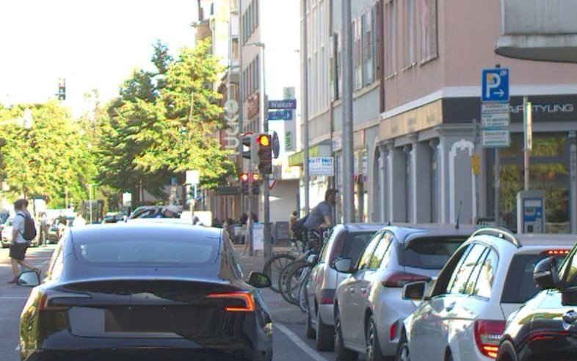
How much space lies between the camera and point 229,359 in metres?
17.4

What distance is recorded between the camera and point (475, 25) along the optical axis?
174 feet

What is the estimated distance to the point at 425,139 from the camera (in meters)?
61.2

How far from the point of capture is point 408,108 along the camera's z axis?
65.0 meters

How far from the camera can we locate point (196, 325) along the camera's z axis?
17.5 meters

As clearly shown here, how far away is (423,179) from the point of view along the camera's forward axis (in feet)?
207

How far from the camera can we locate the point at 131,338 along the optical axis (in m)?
17.5

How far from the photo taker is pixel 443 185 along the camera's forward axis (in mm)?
58155
